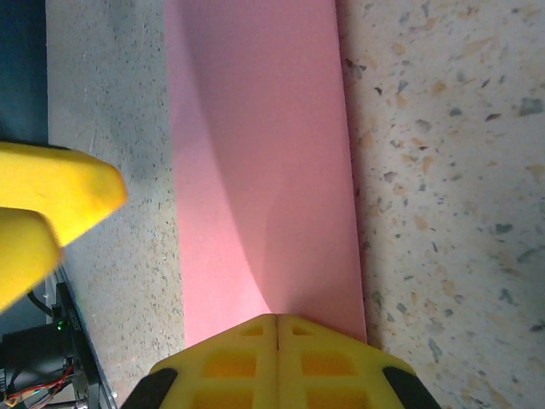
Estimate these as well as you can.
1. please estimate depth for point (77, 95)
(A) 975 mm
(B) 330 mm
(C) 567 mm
B
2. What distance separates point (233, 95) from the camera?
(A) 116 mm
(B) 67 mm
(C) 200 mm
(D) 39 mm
A
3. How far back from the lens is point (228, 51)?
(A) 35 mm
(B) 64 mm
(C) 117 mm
C
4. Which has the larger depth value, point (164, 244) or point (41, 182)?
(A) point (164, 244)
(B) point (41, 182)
A
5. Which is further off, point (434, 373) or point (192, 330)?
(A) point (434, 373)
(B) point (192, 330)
B
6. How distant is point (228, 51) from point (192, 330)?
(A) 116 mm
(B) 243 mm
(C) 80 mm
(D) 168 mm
A
